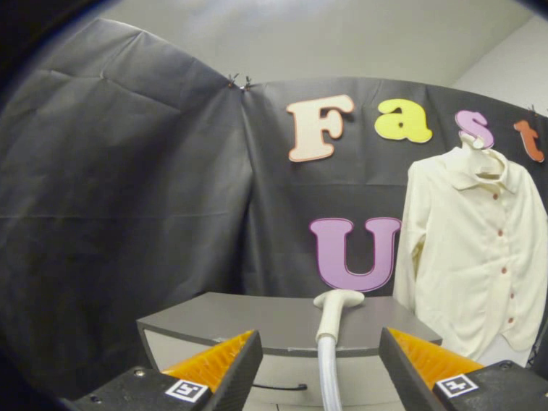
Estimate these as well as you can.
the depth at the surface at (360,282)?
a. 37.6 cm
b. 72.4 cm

b

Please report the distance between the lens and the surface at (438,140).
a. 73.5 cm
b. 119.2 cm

a

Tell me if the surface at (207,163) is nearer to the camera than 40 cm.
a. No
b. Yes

a

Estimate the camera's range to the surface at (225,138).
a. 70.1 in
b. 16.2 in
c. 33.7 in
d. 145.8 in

c

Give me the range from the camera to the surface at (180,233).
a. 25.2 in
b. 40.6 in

a

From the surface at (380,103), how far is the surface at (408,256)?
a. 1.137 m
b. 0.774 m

b

